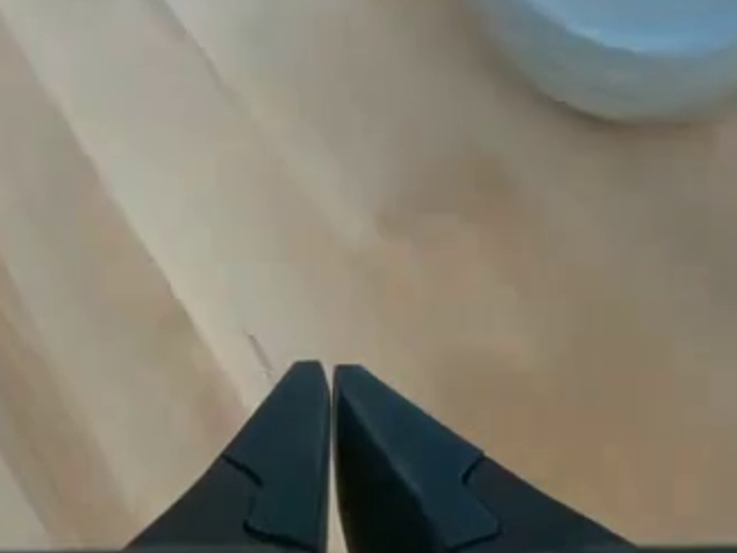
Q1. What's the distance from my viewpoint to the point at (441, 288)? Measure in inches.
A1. about 7.2 in

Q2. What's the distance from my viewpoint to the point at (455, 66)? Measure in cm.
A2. about 18.7 cm

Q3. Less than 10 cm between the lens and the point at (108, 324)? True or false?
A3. false

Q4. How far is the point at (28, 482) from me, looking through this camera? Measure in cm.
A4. about 20.7 cm

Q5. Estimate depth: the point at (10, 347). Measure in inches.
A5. about 8.4 in

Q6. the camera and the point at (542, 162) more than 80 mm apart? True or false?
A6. true

